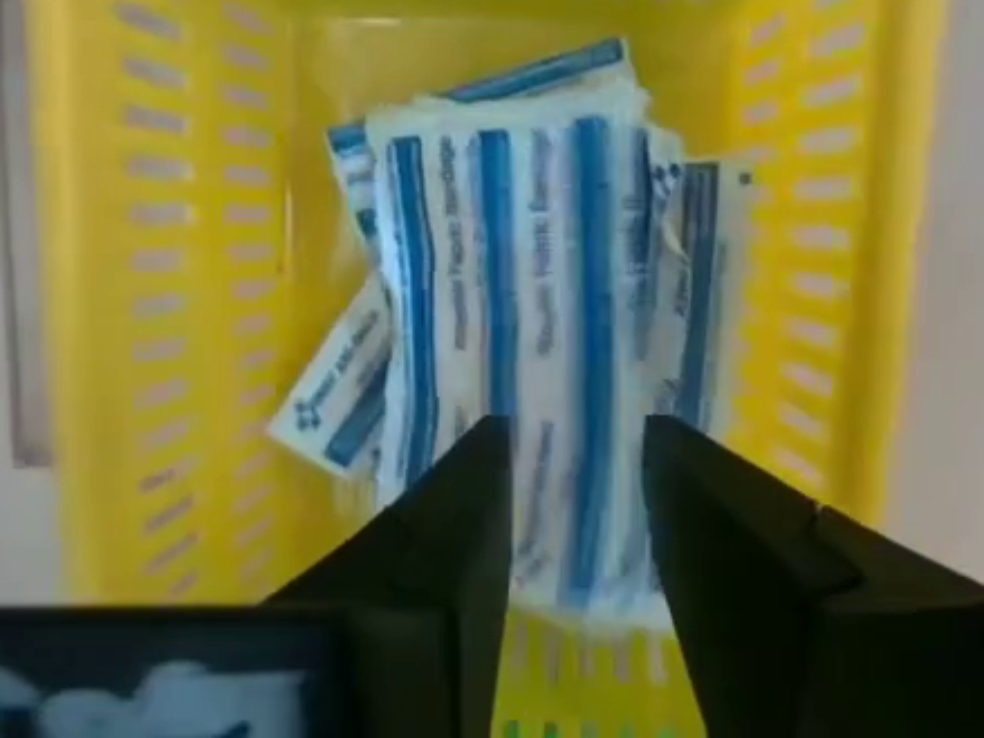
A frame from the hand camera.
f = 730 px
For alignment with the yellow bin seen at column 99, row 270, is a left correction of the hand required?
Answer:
yes
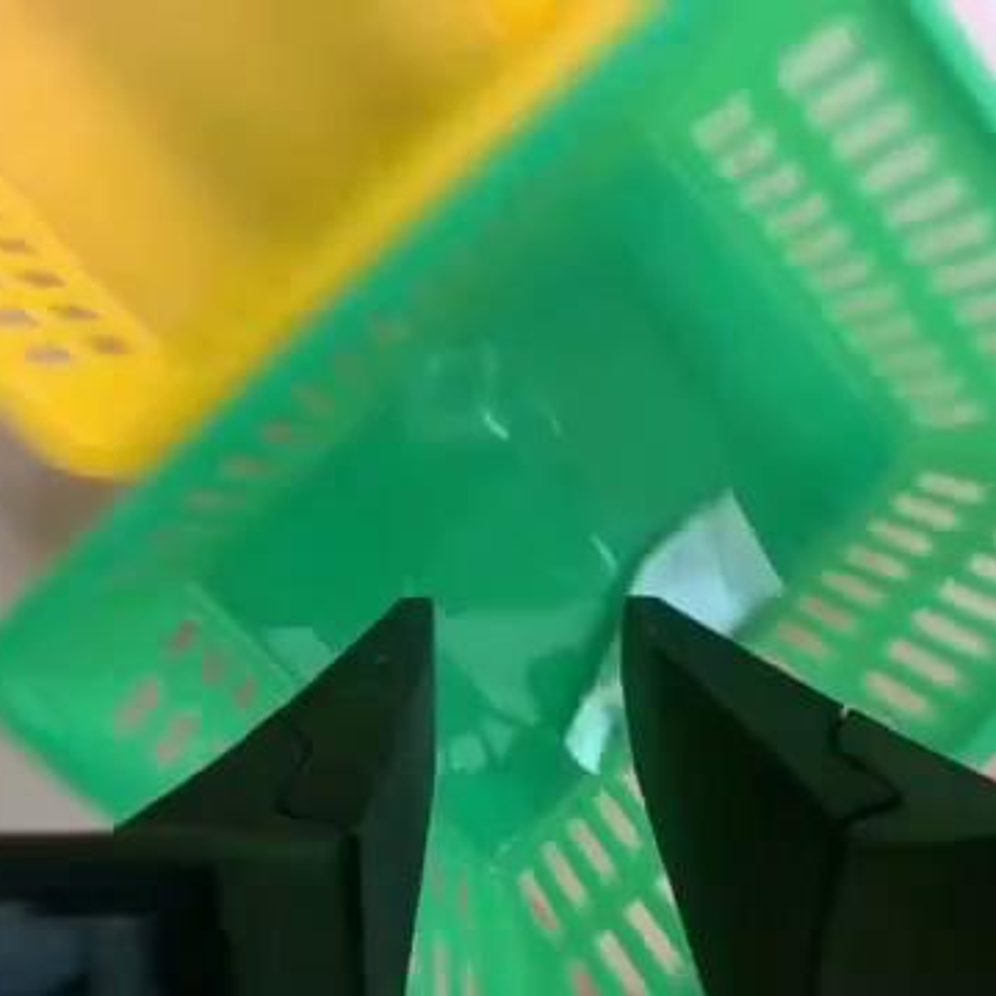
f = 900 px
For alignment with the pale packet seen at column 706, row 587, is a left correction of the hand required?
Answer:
no
